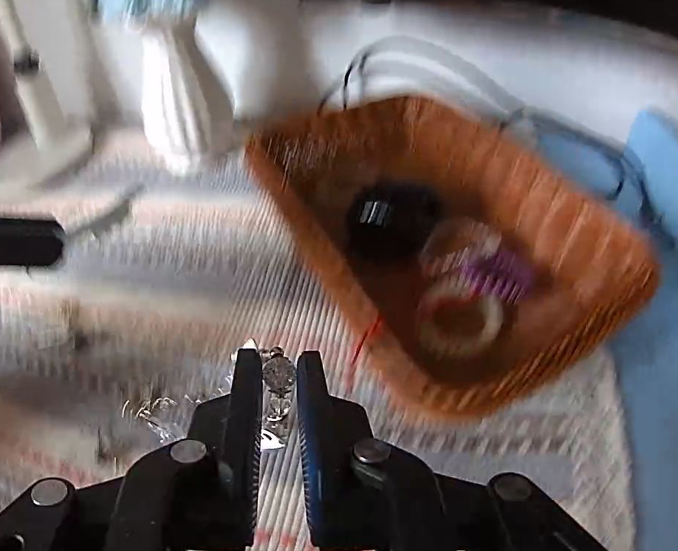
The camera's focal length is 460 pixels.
Prompt: How far away does pixel 319,147 sit from the point where this was shot in mm? Digits only.
Response: 392

Prompt: hey which is further back, pixel 363,471 or pixel 320,13
Response: pixel 320,13

Prompt: Compare pixel 146,199 with pixel 144,434: which one is closer to the camera?
Response: pixel 144,434

Prompt: Need depth of pixel 500,413 from the camera. (Unit: mm) Digits only.
Response: 254

